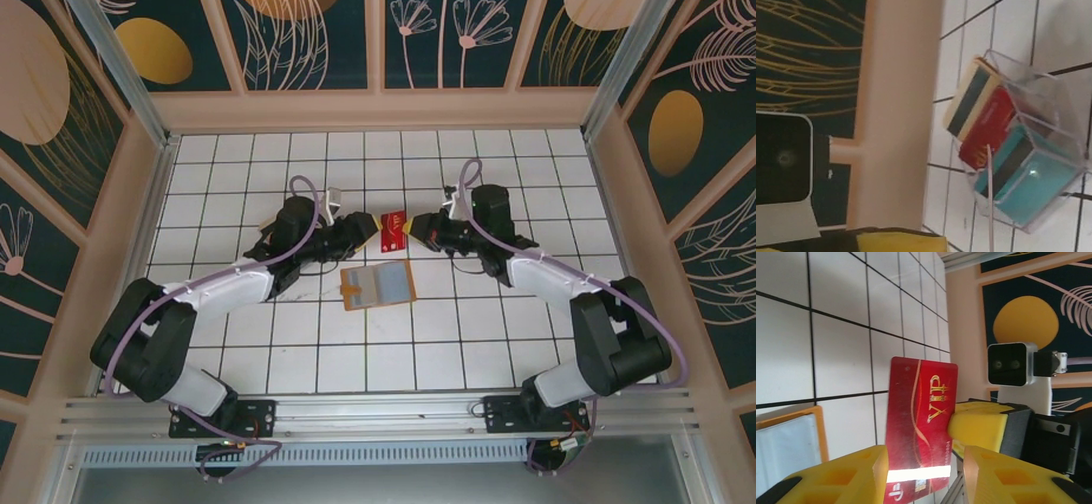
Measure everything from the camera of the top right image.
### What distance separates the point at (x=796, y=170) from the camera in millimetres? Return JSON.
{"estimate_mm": 206}

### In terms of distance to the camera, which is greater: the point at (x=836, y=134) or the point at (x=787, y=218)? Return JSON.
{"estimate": "point at (x=836, y=134)"}

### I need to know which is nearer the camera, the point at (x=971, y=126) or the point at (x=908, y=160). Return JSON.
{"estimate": "point at (x=971, y=126)"}

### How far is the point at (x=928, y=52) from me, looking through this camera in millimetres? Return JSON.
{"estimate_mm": 771}

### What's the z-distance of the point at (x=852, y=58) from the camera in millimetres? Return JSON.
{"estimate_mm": 746}

